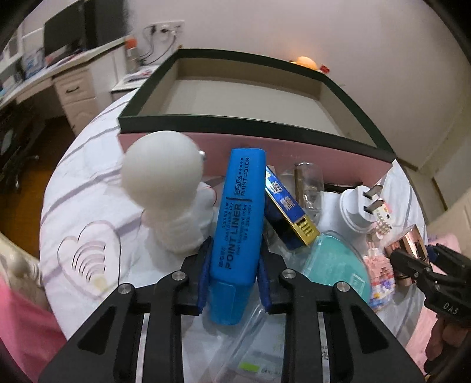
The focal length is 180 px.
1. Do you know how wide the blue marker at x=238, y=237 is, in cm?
2.3 cm
